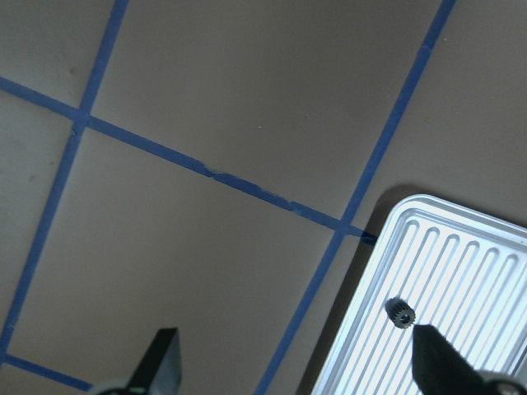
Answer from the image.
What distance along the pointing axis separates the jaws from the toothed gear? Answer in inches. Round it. 7 in
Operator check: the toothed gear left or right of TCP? Right
